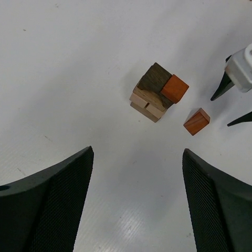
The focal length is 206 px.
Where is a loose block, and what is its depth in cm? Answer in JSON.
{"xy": [196, 121], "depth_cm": 39.9}
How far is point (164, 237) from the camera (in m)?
0.352
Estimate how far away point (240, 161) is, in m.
0.424
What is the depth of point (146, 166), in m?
0.372
